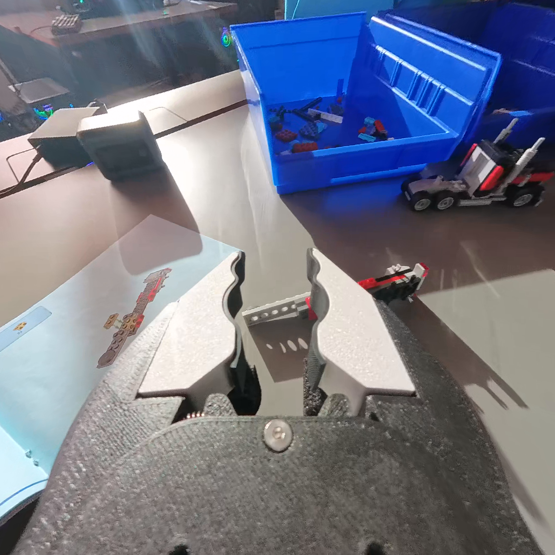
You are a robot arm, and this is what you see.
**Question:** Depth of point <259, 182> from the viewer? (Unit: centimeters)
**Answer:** 29.6 cm

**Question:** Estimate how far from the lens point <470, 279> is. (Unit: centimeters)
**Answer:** 20.5 cm

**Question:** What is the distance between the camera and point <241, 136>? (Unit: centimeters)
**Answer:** 36.8 cm

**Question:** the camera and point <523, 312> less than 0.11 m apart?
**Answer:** no

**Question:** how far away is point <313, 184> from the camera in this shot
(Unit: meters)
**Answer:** 0.265 m

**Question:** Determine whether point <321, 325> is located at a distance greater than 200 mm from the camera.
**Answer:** no

